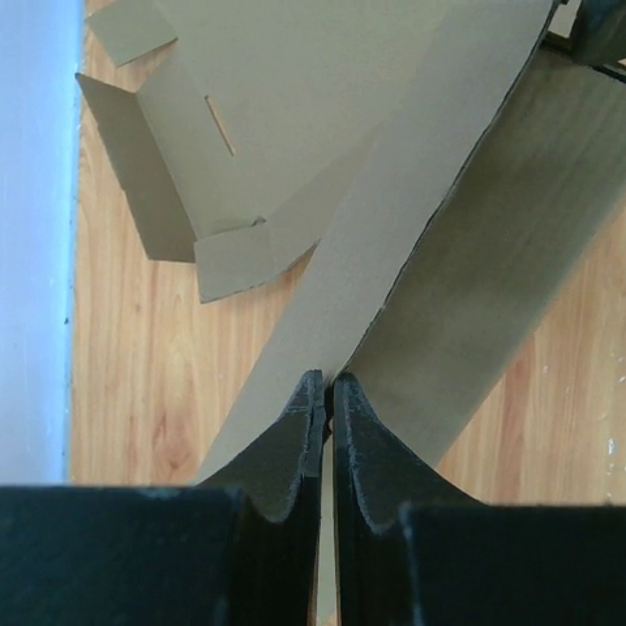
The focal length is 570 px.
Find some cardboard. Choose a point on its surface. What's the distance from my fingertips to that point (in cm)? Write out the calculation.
Where the fingertips would meet: at (329, 384), depth: about 14.9 cm
Cardboard: at (433, 277), depth: about 14.6 cm
Ahead = object depth - fingertip depth = 14.6 - 14.9 = -0.3 cm
Right of the fingertips: about 2.7 cm
Down from the fingertips: about -2.8 cm
Straight-line distance = sqrt(ahead^2 + right^2 + down^2) = sqrt((-0.3)^2 + 2.7^2 + (-2.8)^2) = 3.9 cm
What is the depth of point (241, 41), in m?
0.430
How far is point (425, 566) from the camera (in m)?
0.031
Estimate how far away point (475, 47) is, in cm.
12.9
